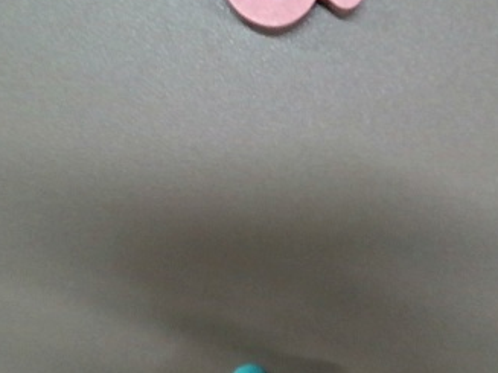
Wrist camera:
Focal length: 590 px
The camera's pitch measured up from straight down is 8 degrees.
